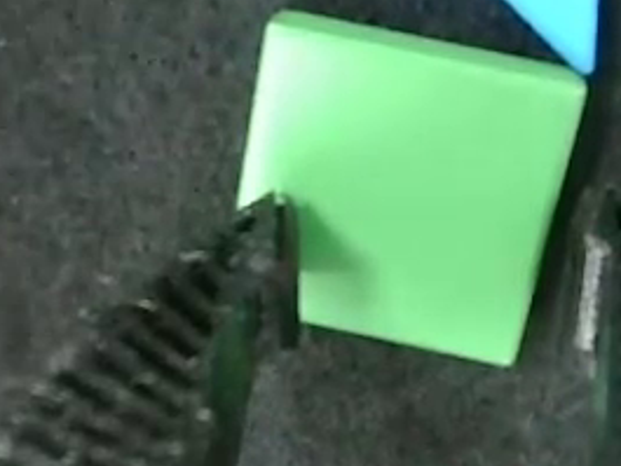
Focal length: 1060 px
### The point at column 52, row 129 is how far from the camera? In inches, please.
5.0 in

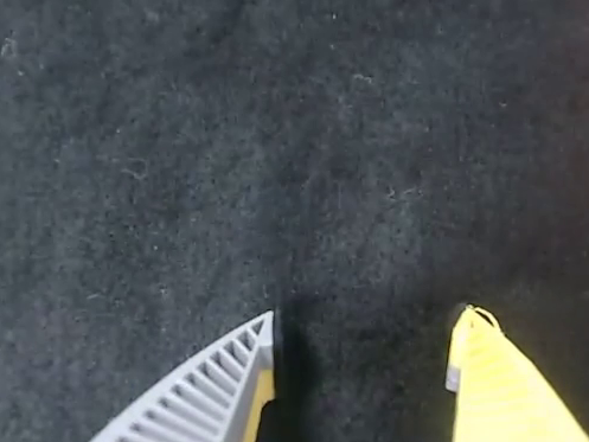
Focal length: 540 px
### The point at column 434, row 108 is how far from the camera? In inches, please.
5.1 in

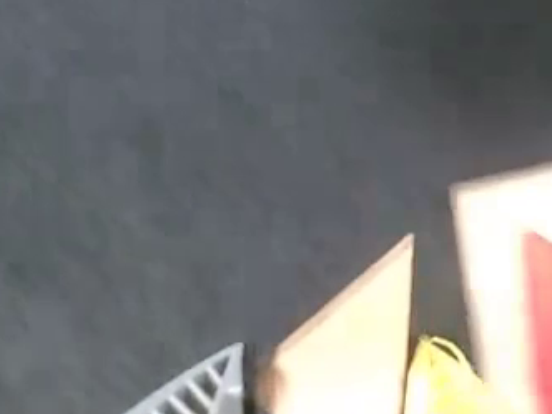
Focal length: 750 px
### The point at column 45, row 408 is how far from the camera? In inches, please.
8.1 in

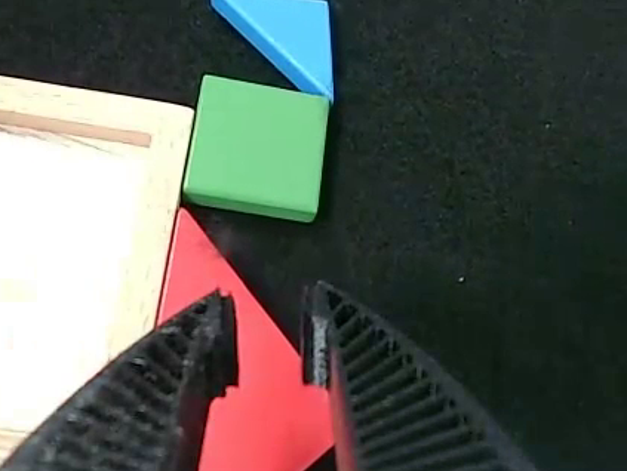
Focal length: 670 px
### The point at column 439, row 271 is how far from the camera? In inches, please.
7.2 in

